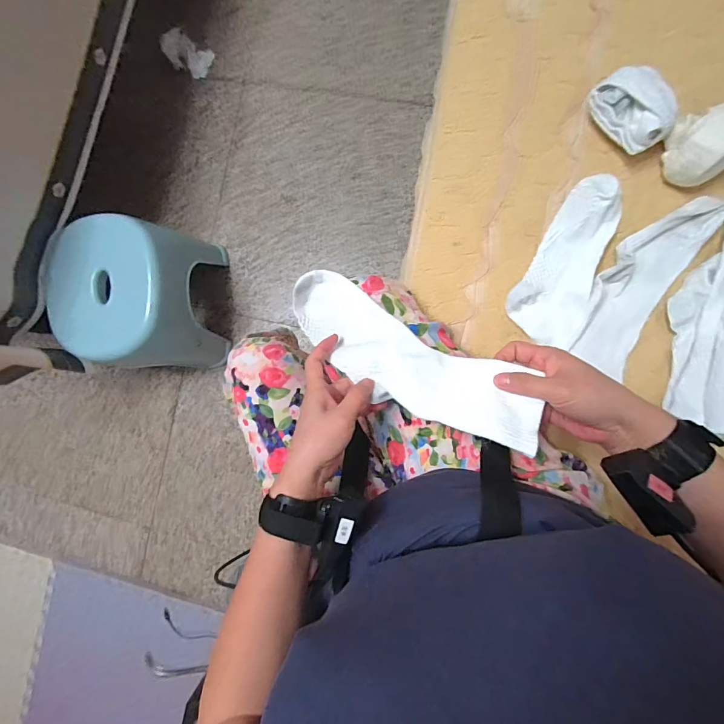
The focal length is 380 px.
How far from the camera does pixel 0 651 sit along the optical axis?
1065mm

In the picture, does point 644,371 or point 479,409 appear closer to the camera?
point 479,409

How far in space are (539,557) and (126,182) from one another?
3.949ft

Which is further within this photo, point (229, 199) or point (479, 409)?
point (229, 199)

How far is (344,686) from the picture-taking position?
8.08 inches

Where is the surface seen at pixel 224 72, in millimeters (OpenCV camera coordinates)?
(-356, -753, 998)

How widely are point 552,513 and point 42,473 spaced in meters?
1.325

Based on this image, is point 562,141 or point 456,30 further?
point 456,30

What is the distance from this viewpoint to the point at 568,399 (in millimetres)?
330

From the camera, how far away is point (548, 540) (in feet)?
0.850

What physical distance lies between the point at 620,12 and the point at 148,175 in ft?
3.502

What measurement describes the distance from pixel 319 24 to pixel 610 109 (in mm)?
864

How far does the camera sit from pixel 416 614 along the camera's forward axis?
0.770 ft

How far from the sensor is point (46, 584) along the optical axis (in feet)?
3.432

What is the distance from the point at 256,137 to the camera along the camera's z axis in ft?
3.235

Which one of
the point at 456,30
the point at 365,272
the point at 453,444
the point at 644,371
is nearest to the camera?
the point at 453,444

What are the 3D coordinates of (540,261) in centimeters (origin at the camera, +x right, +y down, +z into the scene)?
(22.3, -12.5, 47.9)

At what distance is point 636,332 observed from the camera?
0.472 metres

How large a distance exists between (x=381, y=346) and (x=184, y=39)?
1.076m

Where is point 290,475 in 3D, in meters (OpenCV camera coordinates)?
(-0.065, 0.102, 0.347)

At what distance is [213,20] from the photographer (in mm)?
1010

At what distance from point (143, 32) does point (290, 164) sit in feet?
1.530

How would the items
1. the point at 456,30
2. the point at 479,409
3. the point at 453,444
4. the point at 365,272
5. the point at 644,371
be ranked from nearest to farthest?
the point at 479,409 → the point at 453,444 → the point at 644,371 → the point at 456,30 → the point at 365,272
